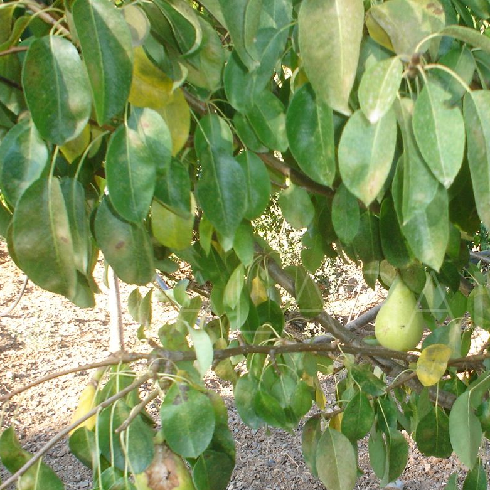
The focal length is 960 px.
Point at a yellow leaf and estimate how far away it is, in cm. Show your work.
Position in the image: (177, 120)
Edges: (175, 89), (178, 152)
Span in pixels = sqrt((178 - 175)^2 + (152 - 89)^2) = 63 px
True span ≈ 4.6 cm
Distance from the camera = focal length * true span / span in pixels = 960 * 4.6 / 63 = 70.1 cm
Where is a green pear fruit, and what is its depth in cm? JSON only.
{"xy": [168, 487], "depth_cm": 72.5}
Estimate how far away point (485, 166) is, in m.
0.61
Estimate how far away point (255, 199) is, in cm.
73.9
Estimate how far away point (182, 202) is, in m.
0.70
